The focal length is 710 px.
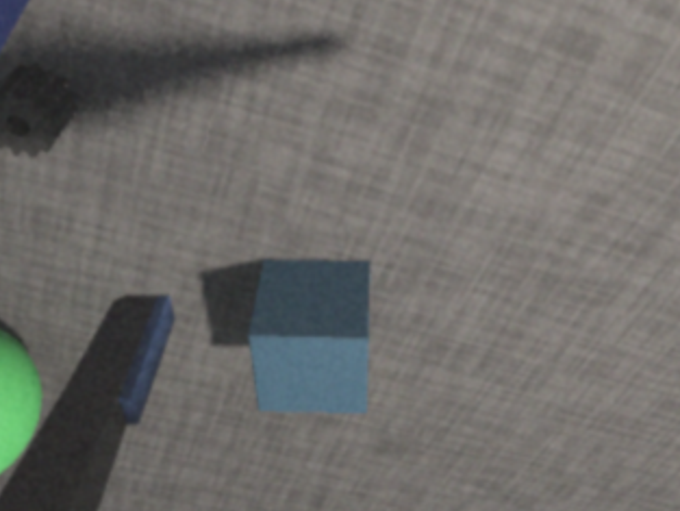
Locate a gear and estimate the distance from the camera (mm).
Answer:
(33, 103), 217 mm

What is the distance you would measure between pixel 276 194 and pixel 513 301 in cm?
10.5

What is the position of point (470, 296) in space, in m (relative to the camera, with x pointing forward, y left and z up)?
(0.287, -0.052, -0.016)

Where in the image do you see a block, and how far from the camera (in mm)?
[311, 335], 248 mm

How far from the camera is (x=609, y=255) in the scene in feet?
0.881

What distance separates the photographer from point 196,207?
0.264 m

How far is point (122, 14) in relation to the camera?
0.215 metres

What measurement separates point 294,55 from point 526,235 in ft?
0.361

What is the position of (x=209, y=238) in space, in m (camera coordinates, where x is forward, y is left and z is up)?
(0.273, 0.049, 0.007)

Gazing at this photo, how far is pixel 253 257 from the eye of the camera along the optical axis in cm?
27.9

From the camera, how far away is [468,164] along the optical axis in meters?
0.245

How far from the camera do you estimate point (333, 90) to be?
0.750ft

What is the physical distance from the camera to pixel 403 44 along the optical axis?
0.216m

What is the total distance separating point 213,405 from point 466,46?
8.14 inches

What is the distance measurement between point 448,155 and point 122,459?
0.238 m

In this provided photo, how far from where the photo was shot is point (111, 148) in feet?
0.815
